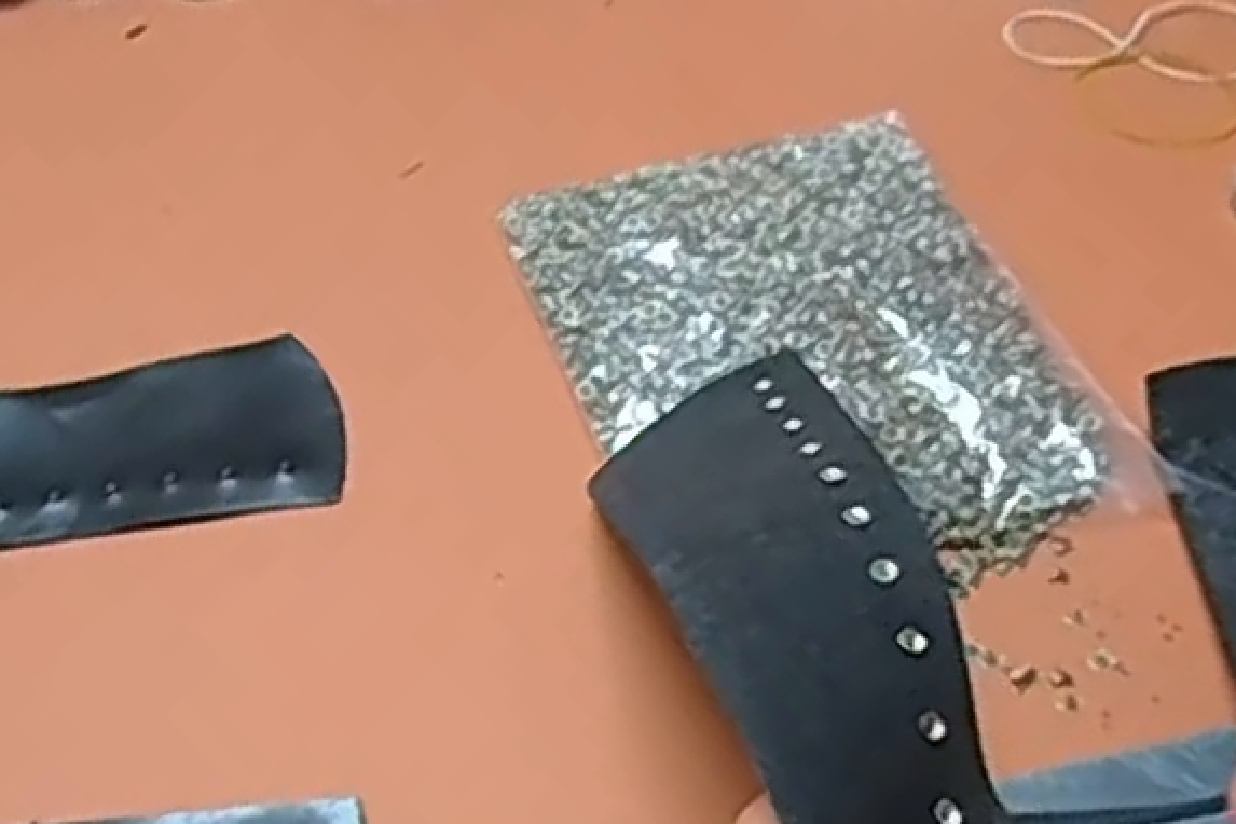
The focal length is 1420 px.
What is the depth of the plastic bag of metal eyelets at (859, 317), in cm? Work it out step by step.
Edge pixels: (746, 144), (968, 590)
Real size: about 15.6 cm
Size in pixels = sqrt((968 - 746)^2 + (590 - 144)^2) = 498 px
Distance from the camera = focal length * real size / size in pixels = 1420 * 15.6 / 498 = 44.5 cm
